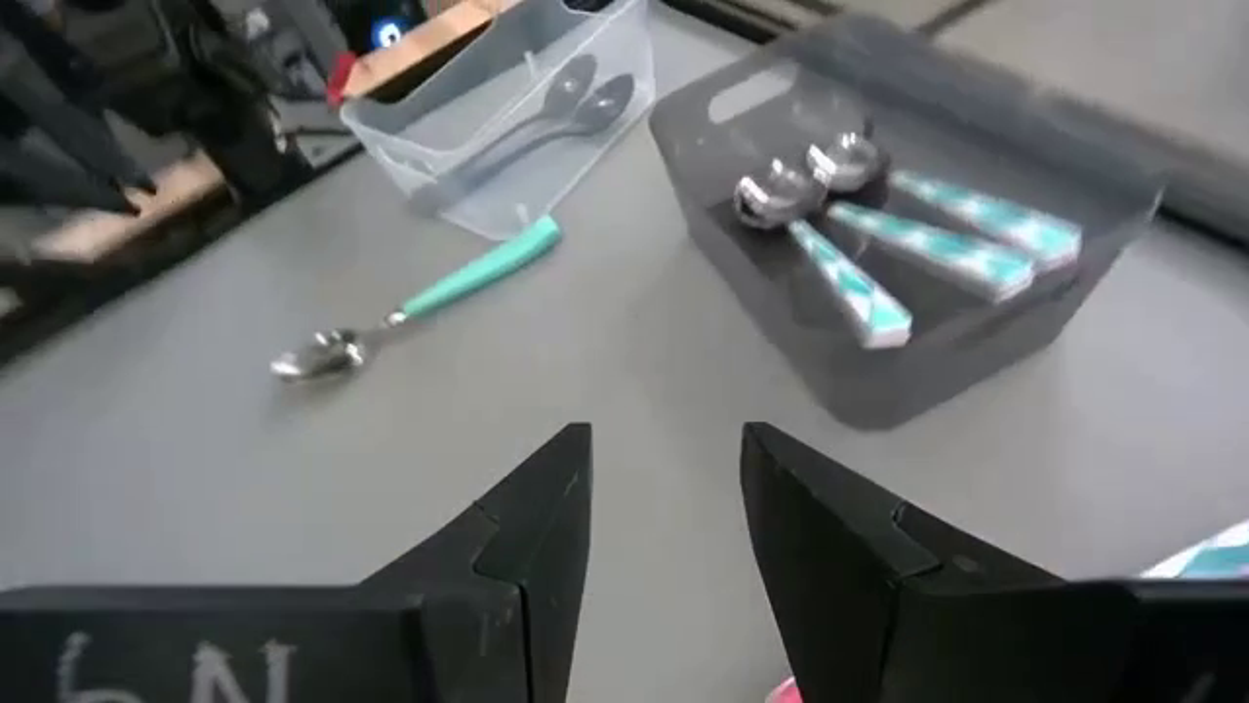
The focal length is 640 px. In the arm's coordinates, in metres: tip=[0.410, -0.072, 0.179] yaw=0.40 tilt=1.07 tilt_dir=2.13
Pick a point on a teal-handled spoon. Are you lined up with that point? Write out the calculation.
Teal-handled spoon: pixel (420, 301)
Where the gripper would land, going straight down: (776, 680)
Offset right in the picture ≈ -0.183 m
Offset up in the picture ≈ 0.216 m
Picture right, in the arm's axes = (cos(yaw), sin(yaw)) = (cos(0.40), sin(0.40)) = (0.921, 0.389)
Picture up, in the arm's axes = (-sin(yaw), cos(yaw)) = (-0.389, 0.921)
Move = offset right · picture right + offset up · picture up = -0.183 · (0.921, 0.389) + 0.216 · (-0.389, 0.921) = (-0.253, 0.128) m
Target = tip + move = (0.410, -0.072) + (-0.253, 0.128) = (0.157, 0.056) m
Length of the move = √((-0.253)² + 0.128²) = 0.284 m
Lined up (within 0.02 m)? 0.284 ≥ 0.02, so no
